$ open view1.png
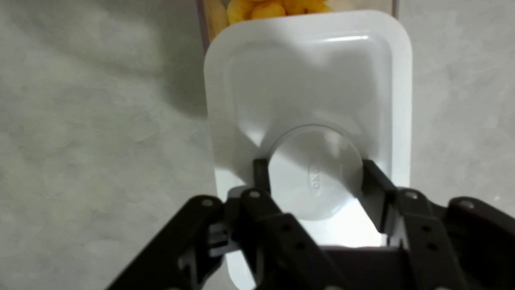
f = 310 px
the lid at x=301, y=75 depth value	15.5 cm
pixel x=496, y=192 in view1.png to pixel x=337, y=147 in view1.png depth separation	22.0 cm
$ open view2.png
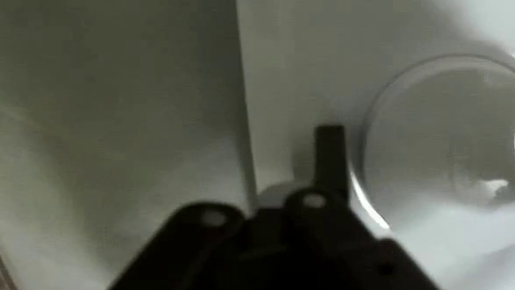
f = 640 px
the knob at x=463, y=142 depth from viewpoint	15.5 cm
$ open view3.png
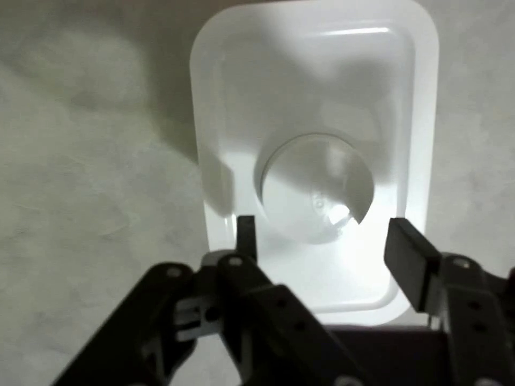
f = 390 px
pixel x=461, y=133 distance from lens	33.6 cm
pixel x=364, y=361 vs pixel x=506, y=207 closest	pixel x=364, y=361
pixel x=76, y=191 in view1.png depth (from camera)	36.2 cm
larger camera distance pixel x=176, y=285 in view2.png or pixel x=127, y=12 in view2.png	pixel x=127, y=12 in view2.png
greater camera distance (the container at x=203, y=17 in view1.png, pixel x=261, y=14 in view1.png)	the container at x=203, y=17 in view1.png
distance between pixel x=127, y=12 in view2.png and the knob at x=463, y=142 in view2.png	10.4 cm
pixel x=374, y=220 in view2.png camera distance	16.9 cm
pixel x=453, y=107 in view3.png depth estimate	32.9 cm
